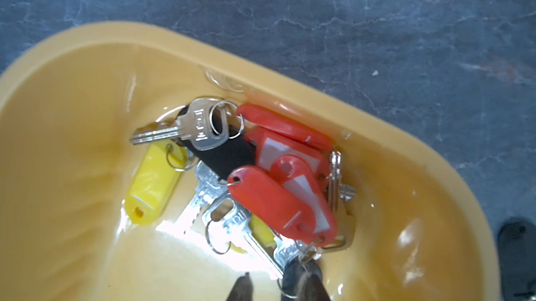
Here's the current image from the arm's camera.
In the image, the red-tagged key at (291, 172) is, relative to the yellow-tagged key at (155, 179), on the right.
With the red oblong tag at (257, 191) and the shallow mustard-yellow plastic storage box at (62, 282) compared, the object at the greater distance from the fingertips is the shallow mustard-yellow plastic storage box.
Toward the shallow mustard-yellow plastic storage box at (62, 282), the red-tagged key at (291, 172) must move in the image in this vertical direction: down.
